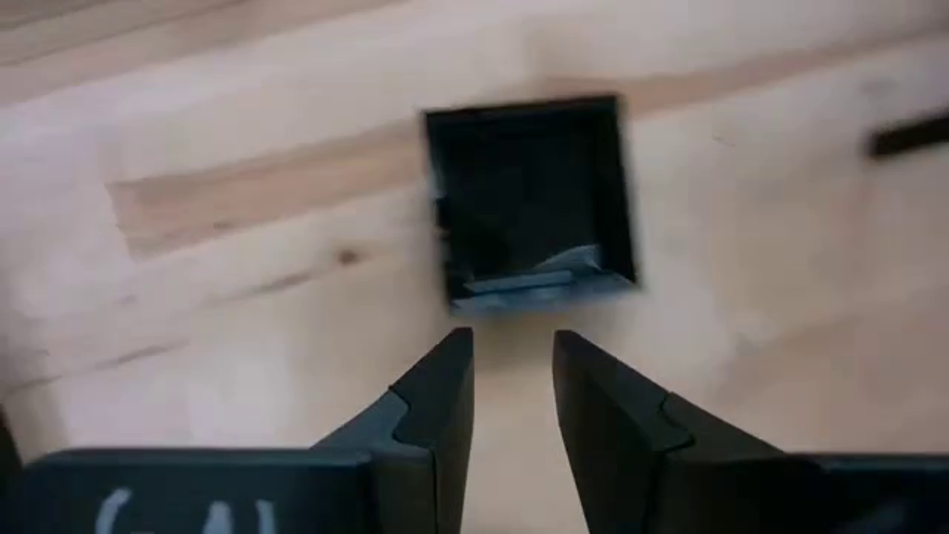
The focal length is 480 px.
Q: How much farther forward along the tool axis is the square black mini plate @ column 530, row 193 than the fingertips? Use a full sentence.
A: The along-axis distance from the fingertips to the square black mini plate @ column 530, row 193 works out to 62mm.
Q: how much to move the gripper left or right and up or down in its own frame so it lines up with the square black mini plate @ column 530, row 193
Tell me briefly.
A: You'd move 7mm right and 25mm up.
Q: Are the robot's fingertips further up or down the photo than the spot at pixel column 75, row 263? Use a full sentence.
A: In the photo, the robot's fingertips appear further down.
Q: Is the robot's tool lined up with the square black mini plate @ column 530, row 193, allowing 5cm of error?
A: yes
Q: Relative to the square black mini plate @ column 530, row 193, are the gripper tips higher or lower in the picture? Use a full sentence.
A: In the picture, the gripper tips appear lower than the square black mini plate @ column 530, row 193.
